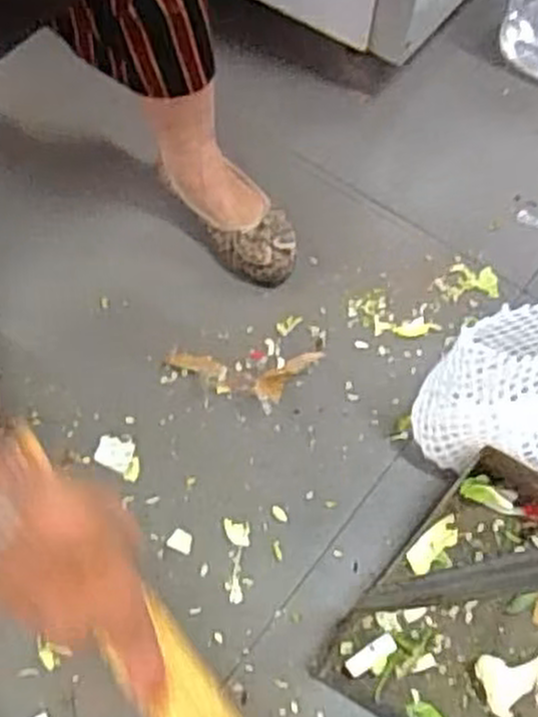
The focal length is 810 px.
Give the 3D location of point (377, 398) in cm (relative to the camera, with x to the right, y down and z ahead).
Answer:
(11.6, 4.2, 86.7)

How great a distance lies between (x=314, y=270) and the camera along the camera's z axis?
3.130 ft

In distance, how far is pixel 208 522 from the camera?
2.621ft

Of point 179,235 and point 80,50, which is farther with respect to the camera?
point 179,235

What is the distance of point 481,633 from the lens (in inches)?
29.44

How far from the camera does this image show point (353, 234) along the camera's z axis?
98.8 cm

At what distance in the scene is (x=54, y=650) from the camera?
73.9 cm

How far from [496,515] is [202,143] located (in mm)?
508

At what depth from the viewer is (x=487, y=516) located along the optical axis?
2.622 ft

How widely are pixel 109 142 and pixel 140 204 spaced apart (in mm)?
92

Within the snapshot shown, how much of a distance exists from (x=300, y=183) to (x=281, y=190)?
30 millimetres

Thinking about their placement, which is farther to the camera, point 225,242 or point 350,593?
point 225,242

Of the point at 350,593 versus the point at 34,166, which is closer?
the point at 350,593

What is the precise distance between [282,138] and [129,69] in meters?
0.335

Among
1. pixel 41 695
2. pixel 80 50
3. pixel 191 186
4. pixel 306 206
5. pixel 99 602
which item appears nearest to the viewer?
pixel 99 602

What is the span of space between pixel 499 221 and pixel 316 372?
1.049ft

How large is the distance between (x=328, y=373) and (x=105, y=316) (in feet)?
0.855

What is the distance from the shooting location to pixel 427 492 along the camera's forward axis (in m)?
0.817

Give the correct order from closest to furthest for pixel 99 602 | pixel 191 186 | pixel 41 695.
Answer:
pixel 99 602, pixel 41 695, pixel 191 186

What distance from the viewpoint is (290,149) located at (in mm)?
1070

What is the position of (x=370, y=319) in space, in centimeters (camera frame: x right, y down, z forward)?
(11.5, -4.4, 91.8)

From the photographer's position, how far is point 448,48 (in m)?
1.149

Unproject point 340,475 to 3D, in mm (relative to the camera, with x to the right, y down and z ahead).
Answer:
(73, 119, 825)
